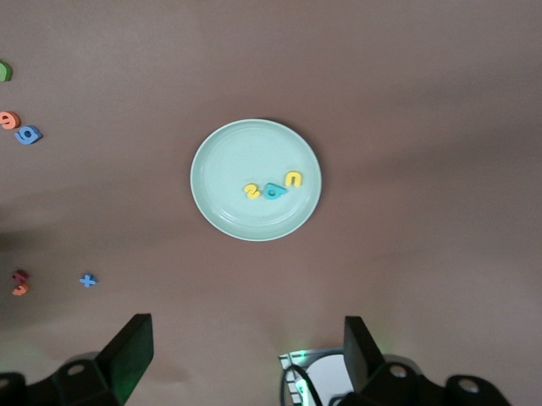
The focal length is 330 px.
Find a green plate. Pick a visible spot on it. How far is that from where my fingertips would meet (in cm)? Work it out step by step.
Where the fingertips would meet: at (251, 323), depth: about 16.4 cm
Green plate: at (237, 161), depth: about 50.7 cm
Ahead = object depth - fingertip depth = 50.7 - 16.4 = 34.3 cm
Right of the fingertips: about -4.4 cm
Down from the fingertips: about -12.5 cm
Distance = sqrt(ahead^2 + right^2 + down^2) = sqrt(34.3^2 + (-4.4)^2 + (-12.5)^2) = 36.8 cm
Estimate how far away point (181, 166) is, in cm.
52.0
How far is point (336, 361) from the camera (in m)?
0.653
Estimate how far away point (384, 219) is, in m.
0.544
